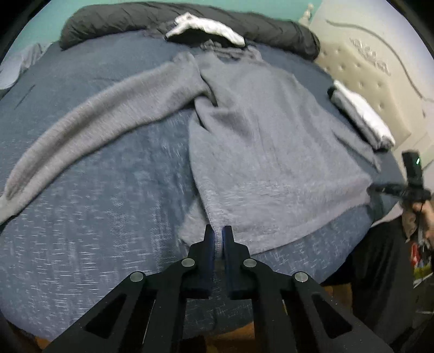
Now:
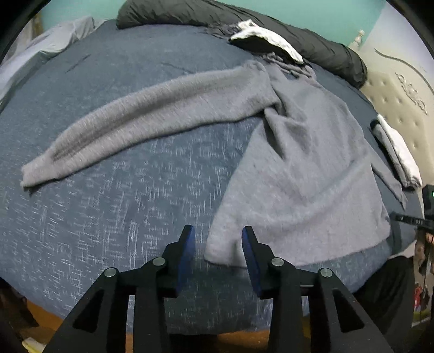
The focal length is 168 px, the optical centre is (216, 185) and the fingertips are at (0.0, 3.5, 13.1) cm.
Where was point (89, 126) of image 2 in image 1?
[28, 161]
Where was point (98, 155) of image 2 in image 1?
[39, 186]
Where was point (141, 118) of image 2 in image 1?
[70, 140]
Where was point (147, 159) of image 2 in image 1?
[77, 181]
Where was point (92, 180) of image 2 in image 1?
[39, 210]
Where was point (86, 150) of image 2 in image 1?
[31, 183]
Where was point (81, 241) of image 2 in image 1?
[39, 266]
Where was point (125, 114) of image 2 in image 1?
[55, 141]
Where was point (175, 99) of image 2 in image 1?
[99, 113]
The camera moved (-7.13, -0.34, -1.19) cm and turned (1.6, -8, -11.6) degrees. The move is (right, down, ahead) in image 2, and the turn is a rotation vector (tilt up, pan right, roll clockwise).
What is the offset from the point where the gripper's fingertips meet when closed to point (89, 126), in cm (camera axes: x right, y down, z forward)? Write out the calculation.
Match in image 1: (28, 161)
Lens distortion: too large to triangulate
Depth: about 17.8 cm
Right of the camera: about -18.1 cm
Down from the camera: about -8.4 cm
From the fingertips = (right, down, depth) - fingertips = (-18.1, -8.4, 17.8) - (0.0, 3.5, 13.1) = (-18.1, -11.9, 4.7) cm
Would closing now pinch that exact spot? no
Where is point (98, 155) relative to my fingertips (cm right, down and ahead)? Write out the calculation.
Match in image 1: (39, 186)
Lens distortion: too large to triangulate
Depth: about 19.1 cm
Right of the camera: about -16.7 cm
Down from the camera: about -4.2 cm
From the fingertips = (right, down, depth) - fingertips = (-16.7, -4.2, 19.1) - (0.0, 3.5, 13.1) = (-16.7, -7.7, 6.0) cm
Would closing now pinch that exact spot? no
